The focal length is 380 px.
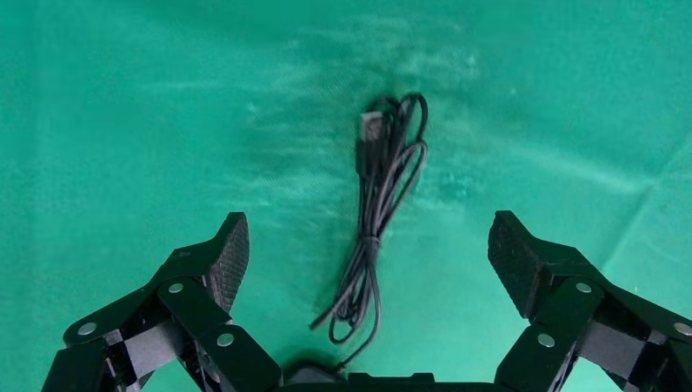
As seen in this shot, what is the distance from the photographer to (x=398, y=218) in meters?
0.22

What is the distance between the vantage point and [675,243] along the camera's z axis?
25.3cm

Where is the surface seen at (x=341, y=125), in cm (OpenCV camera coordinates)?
(-0.2, -3.7, 19.8)

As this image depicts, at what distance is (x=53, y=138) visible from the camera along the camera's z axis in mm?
184

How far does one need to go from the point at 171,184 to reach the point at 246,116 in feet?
0.18

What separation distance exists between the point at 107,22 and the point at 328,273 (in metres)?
0.17

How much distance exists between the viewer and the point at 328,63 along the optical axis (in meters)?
0.19

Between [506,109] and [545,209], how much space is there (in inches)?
2.77

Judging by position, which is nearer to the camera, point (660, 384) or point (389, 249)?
point (660, 384)

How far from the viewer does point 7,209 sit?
19.4 centimetres

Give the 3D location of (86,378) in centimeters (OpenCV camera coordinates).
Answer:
(-5.1, 3.6, 7.3)

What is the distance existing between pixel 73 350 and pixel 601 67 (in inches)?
9.97

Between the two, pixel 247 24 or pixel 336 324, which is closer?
pixel 247 24

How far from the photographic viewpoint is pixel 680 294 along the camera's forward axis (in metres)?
0.27

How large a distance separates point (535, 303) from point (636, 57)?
17.2 cm

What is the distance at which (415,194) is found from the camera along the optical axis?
0.709 feet

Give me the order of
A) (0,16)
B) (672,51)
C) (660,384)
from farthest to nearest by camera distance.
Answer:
(672,51), (0,16), (660,384)

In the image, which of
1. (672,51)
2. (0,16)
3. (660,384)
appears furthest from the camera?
(672,51)

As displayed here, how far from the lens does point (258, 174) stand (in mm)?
202

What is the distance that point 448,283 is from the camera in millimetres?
241

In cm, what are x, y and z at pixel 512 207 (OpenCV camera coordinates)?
(10.0, 0.7, 22.7)

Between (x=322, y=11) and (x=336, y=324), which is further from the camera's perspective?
(x=336, y=324)
